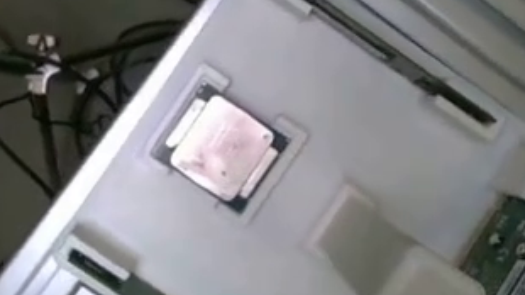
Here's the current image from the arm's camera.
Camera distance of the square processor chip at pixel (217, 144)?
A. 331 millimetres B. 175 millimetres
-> A
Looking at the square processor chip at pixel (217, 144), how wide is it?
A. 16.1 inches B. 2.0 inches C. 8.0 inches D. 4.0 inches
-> B
